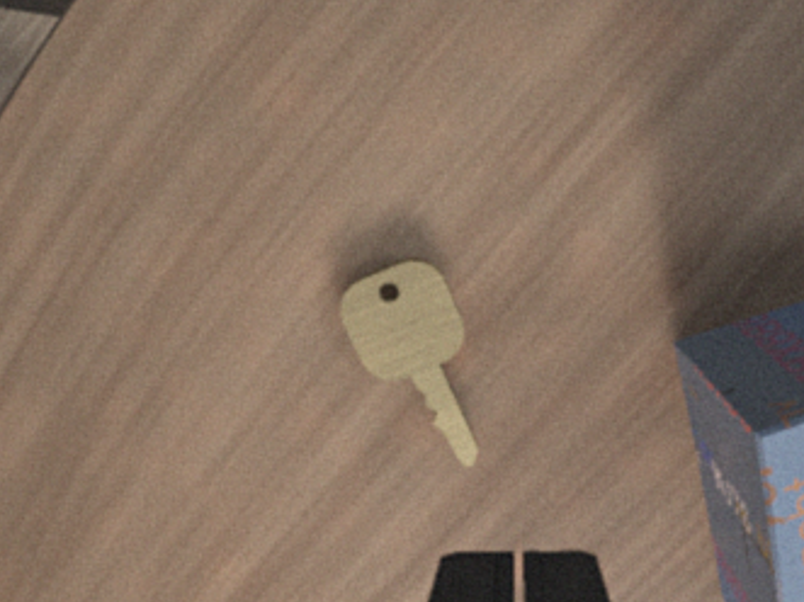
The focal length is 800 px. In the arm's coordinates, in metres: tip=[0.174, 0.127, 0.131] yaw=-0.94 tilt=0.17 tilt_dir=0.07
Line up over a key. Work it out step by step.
Key: at (411, 338)
Spot straight below the gripper: (487, 379)
Error right in the picture ≈ -0.015 m
Error up in the picture ≈ 0.011 m
Picture right, in the arm's axes = (cos(yaw), sin(yaw)) = (cos(-0.94), sin(-0.94)) = (0.590, -0.808)
Picture up, in the arm's axes = (-sin(yaw), cos(yaw)) = (0.808, 0.590)
Move = error right × picture right + error up × picture up = -0.015 × (0.590, -0.808) + 0.011 × (0.808, 0.590) = (0.000, 0.019) m
Goal = tip + move = (0.174, 0.127) + (0.000, 0.019) = (0.174, 0.146) m
Distance to move = √(0.000² + 0.019²) = 0.019 m
Lined up already (within 0.02 m)? 0.019 < 0.02, so yes
